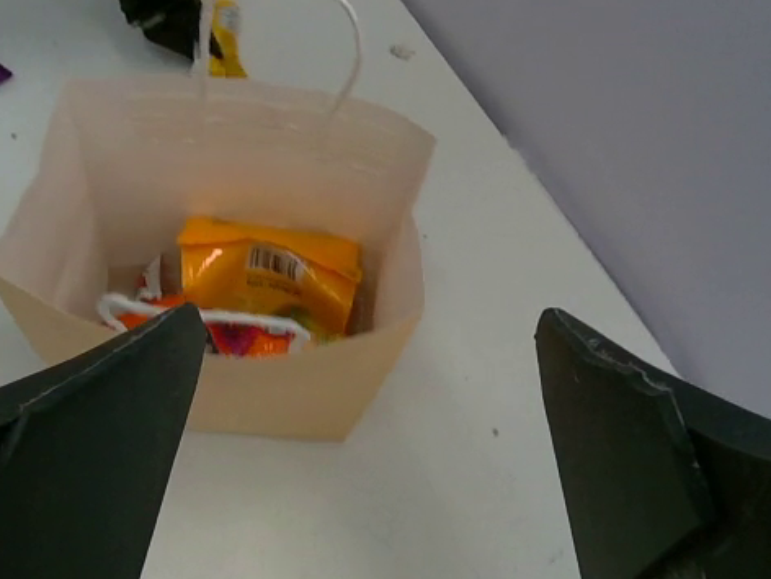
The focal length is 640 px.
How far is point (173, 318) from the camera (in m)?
0.133
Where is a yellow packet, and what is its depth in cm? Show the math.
Position in the image: (262, 270)
Opposite edges: (180, 249), (354, 294)
Span in pixels = √((354 − 180)² + (294 − 249)²) = 180 px
Physical span ≈ 12.1 cm
Depth = focal length × physical span ÷ span in pixels = 640 × 12.1 ÷ 180 = 43.0 cm
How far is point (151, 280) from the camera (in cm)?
50.1
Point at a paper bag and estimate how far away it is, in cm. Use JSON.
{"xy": [146, 152], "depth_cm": 39.1}
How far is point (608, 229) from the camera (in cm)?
69.6
